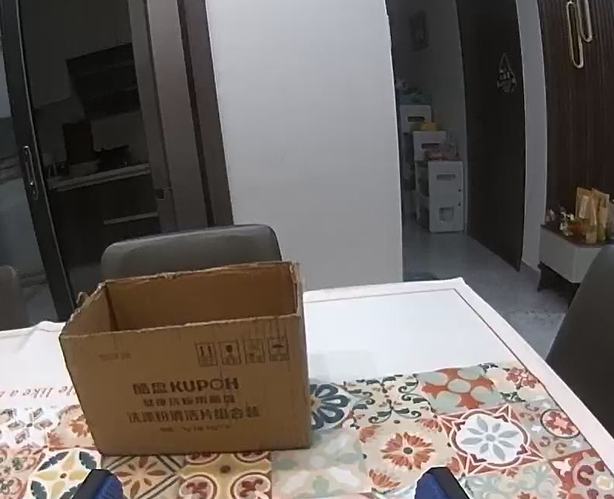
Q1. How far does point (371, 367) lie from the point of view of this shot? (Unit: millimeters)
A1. About 595 mm.

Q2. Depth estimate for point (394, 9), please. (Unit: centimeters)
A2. About 419.5 cm.

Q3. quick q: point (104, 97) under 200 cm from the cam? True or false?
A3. False.

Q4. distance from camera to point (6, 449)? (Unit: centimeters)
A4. About 45.8 cm.

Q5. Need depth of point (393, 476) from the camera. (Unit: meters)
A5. About 0.401 m.

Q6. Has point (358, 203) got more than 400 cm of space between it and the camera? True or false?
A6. False.

